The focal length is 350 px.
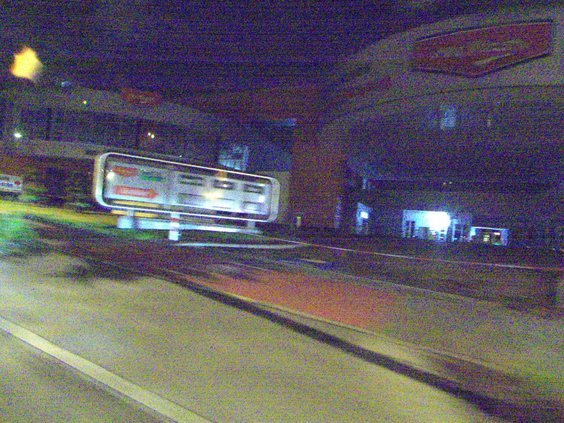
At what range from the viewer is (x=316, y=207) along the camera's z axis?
141 ft

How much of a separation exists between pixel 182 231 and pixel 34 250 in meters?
6.94

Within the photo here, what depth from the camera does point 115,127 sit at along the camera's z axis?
141ft

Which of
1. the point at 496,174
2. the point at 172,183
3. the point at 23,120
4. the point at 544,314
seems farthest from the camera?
the point at 496,174

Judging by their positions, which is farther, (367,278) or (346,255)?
(346,255)

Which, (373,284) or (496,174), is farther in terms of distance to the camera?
(496,174)

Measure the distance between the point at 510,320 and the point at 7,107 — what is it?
45986 millimetres

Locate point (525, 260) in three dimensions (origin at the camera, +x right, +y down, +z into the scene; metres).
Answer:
(11.52, 2.25, 17.04)

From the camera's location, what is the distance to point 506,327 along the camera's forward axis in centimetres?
581

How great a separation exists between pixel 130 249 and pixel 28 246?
7.73 ft

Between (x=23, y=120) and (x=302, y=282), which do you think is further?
(x=23, y=120)

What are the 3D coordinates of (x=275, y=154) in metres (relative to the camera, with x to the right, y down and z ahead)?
(-1.09, -8.30, 52.62)

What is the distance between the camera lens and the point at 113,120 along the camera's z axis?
42.1m

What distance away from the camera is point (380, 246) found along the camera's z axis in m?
18.9

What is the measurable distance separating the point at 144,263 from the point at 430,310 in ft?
19.5

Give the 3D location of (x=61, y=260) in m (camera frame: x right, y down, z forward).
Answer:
(-4.64, 0.99, 7.06)

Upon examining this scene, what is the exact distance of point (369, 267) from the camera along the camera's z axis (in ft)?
35.7

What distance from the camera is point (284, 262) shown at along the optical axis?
401 inches

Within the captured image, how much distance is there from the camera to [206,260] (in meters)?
9.01

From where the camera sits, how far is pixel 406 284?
873 centimetres

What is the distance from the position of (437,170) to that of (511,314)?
48821mm

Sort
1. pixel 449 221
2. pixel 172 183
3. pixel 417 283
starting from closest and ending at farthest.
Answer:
pixel 417 283, pixel 172 183, pixel 449 221

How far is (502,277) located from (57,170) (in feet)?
149
